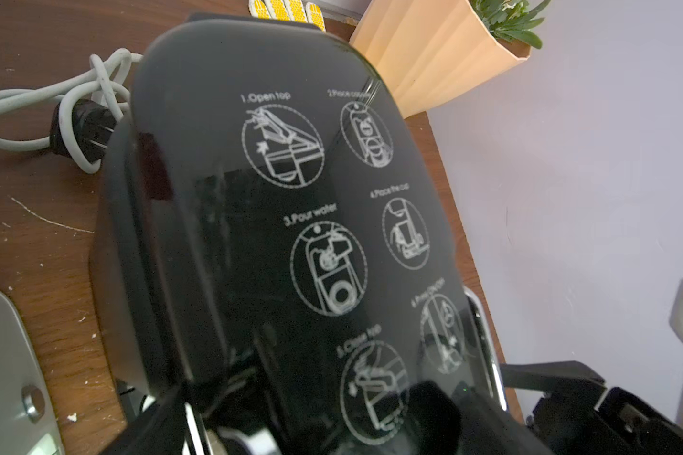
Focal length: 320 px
**how far the glossy black coffee machine at (361, 339) from gripper fingers
Answer in a sentence.**
It's 3.1 cm.

